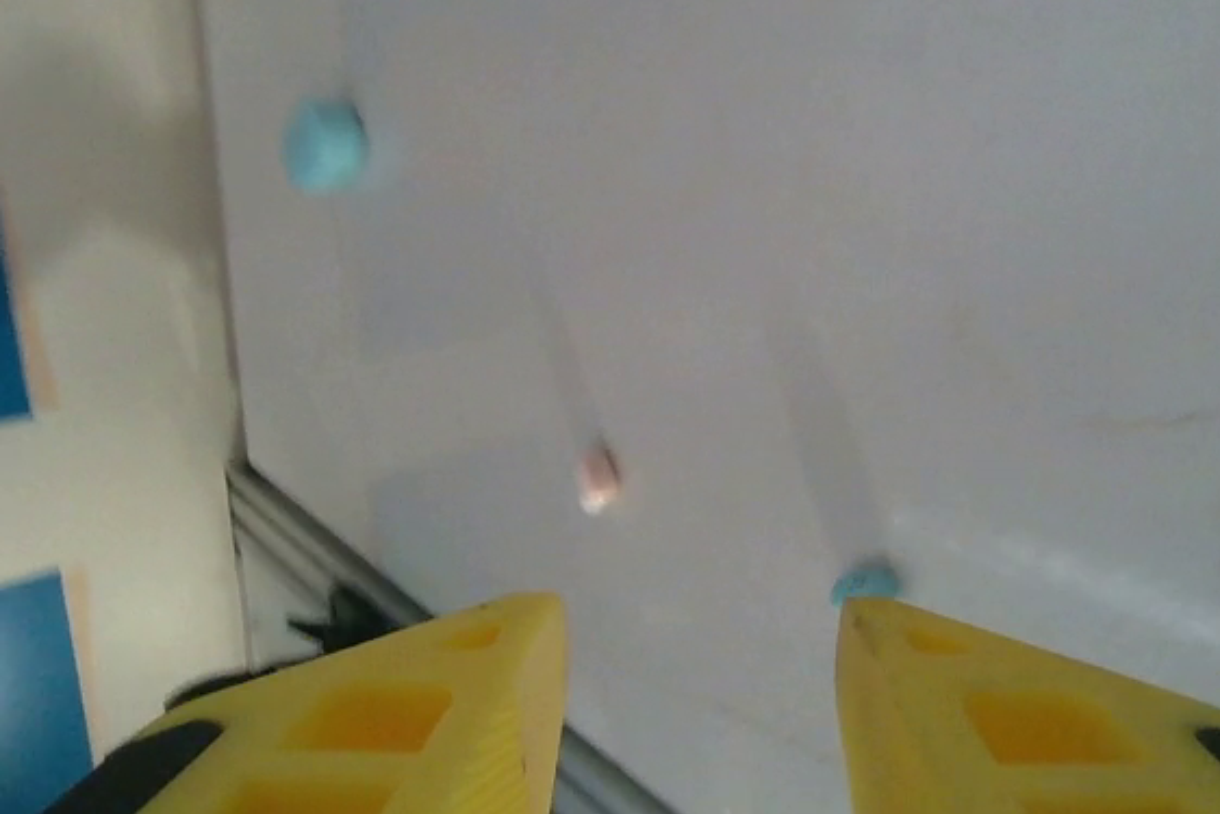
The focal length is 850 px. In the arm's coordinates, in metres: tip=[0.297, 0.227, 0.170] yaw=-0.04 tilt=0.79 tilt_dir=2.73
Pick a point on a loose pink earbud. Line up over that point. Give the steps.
Loose pink earbud: at (598, 476)
Where the gripper would land: (1137, 379)
Gap right in the picture ≈ -0.199 m
Gap up in the picture ≈ -0.079 m
Picture right, in the arm's axes = (cos(yaw), sin(yaw)) = (cos(-0.04), sin(-0.04)) = (0.999, -0.040)
Picture up, in the arm's axes = (-sin(yaw), cos(yaw)) = (0.040, 0.999)
Move = gap right · picture right + gap up · picture up = -0.199 · (0.999, -0.040) + (-0.079) · (0.040, 0.999) = (-0.202, -0.071) m
Target = tip + move = (0.297, 0.227) + (-0.202, -0.071) = (0.095, 0.156) m
Length of the move = √((-0.202)² + (-0.071)²) = 0.214 m
Lined up before the move (within 0.02 m)? 0.214 ≥ 0.02, so no
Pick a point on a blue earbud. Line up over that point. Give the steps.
Blue earbud: at (869, 578)
Where the gripper would land: (1137, 379)
Gap right in the picture ≈ -0.069 m
Gap up in the picture ≈ -0.077 m
Picture right, in the arm's axes = (cos(yaw), sin(yaw)) = (cos(-0.04), sin(-0.04)) = (0.999, -0.040)
Picture up, in the arm's axes = (-sin(yaw), cos(yaw)) = (0.040, 0.999)
Move = gap right · picture right + gap up · picture up = -0.069 · (0.999, -0.040) + (-0.077) · (0.040, 0.999) = (-0.072, -0.074) m
Target = tip + move = (0.297, 0.227) + (-0.072, -0.074) = (0.225, 0.153) m
Length of the move = √((-0.072)² + (-0.074)²) = 0.103 m
Lined up before the move (within 0.02 m)? 0.103 ≥ 0.02, so no
